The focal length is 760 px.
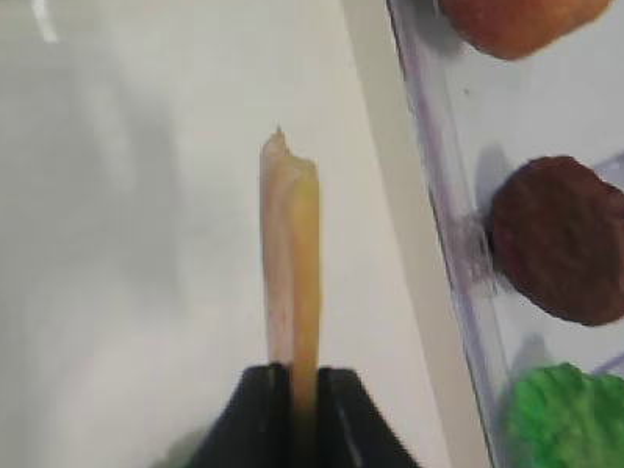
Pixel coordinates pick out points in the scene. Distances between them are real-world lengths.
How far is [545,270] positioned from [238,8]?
197 mm

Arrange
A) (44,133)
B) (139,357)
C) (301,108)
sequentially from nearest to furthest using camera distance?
(44,133)
(139,357)
(301,108)

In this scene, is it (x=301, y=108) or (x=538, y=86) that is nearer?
(x=301, y=108)

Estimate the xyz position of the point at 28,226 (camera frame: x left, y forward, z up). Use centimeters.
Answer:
(11.6, 31.2, 0.3)

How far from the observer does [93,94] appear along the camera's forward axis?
1.053 ft

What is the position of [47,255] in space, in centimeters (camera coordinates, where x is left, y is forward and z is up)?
(11.0, 31.7, -0.9)

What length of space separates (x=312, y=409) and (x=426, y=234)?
0.952 feet

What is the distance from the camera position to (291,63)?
36.3 cm

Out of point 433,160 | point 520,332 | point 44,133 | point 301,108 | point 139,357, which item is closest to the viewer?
point 44,133

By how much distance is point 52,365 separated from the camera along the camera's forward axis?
1.054 feet

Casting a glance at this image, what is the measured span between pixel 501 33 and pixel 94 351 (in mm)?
227

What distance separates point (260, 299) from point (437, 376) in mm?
112

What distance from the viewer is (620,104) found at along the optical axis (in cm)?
45.8

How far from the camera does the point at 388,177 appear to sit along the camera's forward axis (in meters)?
0.389

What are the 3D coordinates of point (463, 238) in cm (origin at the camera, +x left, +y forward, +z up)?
(-8.2, 41.4, -0.2)

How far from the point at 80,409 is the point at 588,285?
0.238 m

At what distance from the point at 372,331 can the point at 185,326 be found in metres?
0.101

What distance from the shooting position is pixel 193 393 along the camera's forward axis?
13.86 inches

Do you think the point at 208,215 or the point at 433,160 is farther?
the point at 433,160

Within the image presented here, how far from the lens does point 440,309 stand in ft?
1.288

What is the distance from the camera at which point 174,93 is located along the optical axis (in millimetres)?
338

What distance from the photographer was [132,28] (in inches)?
12.88

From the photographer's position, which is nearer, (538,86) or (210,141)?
(210,141)
